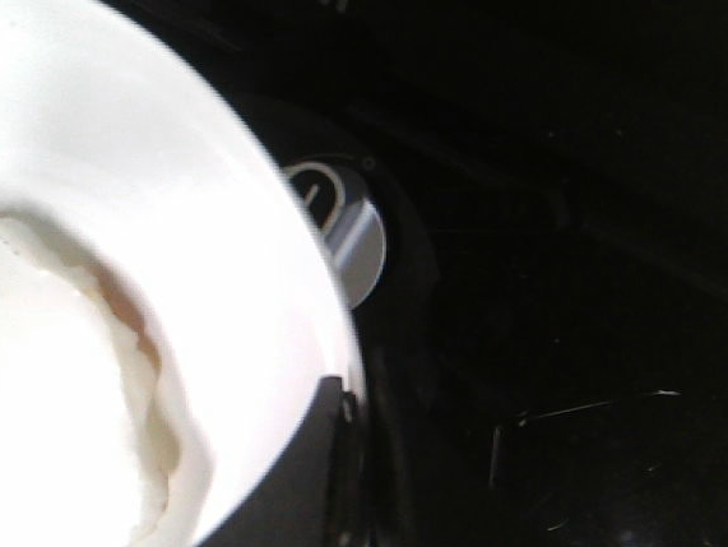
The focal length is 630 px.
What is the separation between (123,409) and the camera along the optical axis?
0.15m

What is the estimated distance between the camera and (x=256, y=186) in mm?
137

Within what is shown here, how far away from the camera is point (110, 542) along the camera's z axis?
0.496ft

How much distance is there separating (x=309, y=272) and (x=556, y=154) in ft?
0.25

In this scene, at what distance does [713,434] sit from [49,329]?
166 millimetres

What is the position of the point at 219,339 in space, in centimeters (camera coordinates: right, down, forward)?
(-3.4, 1.6, 14.9)

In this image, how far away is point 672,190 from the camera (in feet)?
0.53

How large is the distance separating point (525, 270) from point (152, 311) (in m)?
0.10

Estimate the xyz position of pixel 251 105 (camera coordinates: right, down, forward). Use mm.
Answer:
(-32, -48, 176)

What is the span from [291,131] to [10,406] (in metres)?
0.10

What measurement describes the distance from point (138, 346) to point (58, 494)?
1.59 inches

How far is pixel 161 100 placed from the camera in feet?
0.44

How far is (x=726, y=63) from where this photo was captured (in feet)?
0.51

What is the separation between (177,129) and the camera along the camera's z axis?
5.39 inches

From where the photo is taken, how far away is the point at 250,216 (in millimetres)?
139

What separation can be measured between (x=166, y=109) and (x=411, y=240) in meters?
0.07

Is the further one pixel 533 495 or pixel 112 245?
pixel 533 495

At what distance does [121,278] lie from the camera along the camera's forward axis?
6.01 inches

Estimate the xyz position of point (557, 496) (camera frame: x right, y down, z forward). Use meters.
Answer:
(0.052, 0.059, 0.172)
